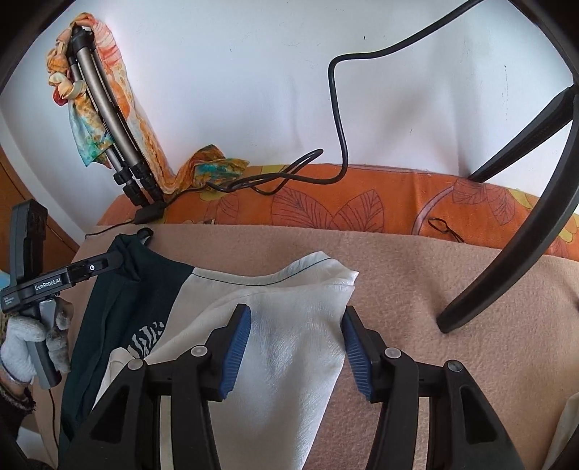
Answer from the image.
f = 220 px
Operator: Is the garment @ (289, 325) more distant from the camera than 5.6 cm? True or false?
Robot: True
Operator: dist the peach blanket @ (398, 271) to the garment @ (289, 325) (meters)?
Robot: Looks like 0.073 m.
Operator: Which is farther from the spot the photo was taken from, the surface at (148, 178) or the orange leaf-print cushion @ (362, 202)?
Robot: the surface at (148, 178)
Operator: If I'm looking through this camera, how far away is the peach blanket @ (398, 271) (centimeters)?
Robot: Depth: 12.6 cm.
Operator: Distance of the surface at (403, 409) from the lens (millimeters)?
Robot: Around 47 mm.
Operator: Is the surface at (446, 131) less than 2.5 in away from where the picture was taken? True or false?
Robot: False
